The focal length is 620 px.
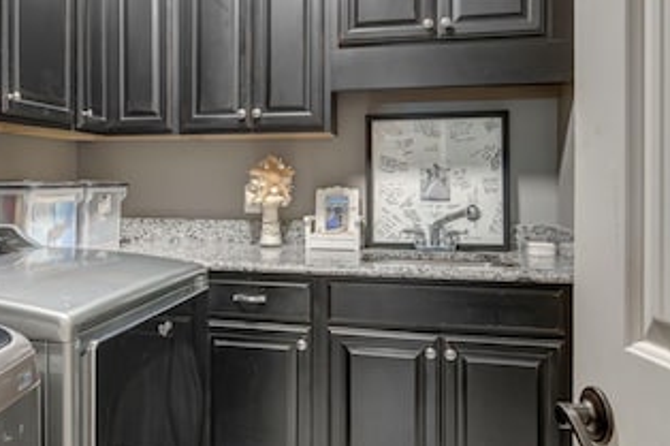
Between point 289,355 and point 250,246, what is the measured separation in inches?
26.9

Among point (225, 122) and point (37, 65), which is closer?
point (37, 65)

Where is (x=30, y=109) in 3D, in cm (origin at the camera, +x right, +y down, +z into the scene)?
(-102, -38, 190)

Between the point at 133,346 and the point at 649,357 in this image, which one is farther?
the point at 133,346

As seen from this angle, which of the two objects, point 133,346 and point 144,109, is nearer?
point 133,346

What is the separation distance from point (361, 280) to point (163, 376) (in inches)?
38.9

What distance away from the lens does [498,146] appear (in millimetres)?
2770

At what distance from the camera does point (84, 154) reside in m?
2.98

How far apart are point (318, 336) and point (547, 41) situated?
1.39 metres

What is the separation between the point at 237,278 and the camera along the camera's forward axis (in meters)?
2.33

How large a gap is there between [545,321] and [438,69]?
3.30ft

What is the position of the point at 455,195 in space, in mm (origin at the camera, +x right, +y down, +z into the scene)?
(495, -127, 2791)

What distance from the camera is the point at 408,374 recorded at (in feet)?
7.55

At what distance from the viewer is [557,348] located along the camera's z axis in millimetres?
2255

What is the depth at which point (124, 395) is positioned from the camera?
129 cm

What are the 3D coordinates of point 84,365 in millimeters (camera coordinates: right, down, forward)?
(-480, 273, 1131)

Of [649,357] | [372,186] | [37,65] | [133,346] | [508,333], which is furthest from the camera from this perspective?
[372,186]

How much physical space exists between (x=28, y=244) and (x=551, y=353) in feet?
5.72

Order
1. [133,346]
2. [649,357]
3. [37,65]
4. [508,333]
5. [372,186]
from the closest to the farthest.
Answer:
[649,357]
[133,346]
[37,65]
[508,333]
[372,186]

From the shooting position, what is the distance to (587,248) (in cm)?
86

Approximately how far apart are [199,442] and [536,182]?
5.86 feet

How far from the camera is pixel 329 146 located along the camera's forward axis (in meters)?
2.87

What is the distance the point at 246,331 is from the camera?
2.34 meters
